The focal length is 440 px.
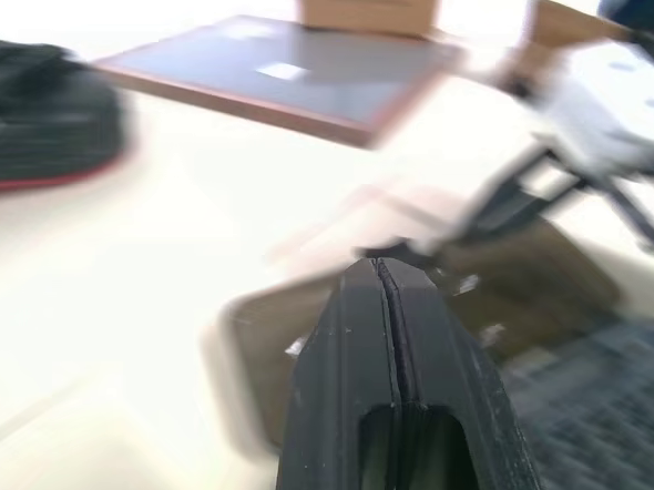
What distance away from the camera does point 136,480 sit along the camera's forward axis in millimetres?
170

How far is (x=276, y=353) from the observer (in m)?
0.208

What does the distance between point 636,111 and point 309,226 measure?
18.6 centimetres

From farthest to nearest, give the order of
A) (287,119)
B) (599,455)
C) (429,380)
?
1. (287,119)
2. (599,455)
3. (429,380)

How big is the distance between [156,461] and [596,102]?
225 mm

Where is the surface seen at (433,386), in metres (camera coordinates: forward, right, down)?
(0.060, 0.015, 0.019)

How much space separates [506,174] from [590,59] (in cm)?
7.5

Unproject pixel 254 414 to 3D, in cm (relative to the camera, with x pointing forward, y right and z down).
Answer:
(18.8, -3.1, 7.2)

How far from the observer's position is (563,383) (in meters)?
0.180

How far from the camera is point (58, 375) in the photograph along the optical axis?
0.209 m

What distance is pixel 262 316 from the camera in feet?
0.743

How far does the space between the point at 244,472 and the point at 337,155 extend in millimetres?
257

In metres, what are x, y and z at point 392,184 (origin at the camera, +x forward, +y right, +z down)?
(0.327, 0.050, -0.045)

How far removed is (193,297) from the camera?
0.242 metres

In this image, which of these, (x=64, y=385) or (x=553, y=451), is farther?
(x=64, y=385)

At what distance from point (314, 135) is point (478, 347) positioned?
34.3 cm

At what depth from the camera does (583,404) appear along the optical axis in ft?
0.562

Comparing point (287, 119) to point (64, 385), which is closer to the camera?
point (64, 385)

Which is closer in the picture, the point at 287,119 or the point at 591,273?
the point at 591,273

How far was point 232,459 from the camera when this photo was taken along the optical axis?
17.3 cm

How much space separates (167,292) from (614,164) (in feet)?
0.743

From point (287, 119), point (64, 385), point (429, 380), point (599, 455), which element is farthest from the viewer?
point (287, 119)

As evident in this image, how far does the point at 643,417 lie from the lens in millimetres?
165
